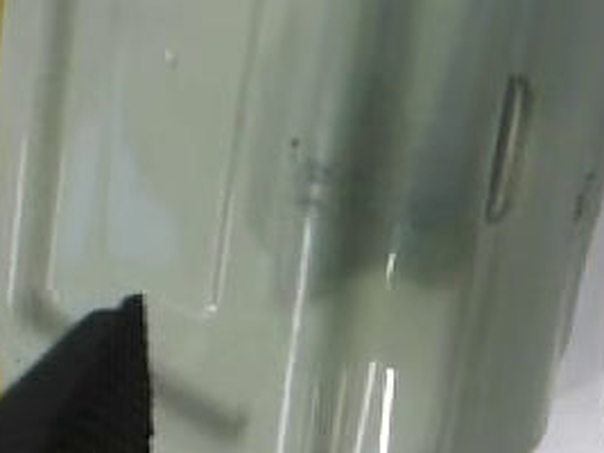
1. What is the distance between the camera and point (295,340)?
approximately 5.6 inches
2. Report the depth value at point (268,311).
approximately 5.7 inches
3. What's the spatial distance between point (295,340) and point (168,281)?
approximately 1.0 inches
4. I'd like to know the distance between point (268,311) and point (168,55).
approximately 1.5 inches
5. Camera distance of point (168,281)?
approximately 6.3 inches
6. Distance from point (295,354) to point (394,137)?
approximately 1.3 inches
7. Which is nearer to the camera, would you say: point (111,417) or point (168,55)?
point (111,417)
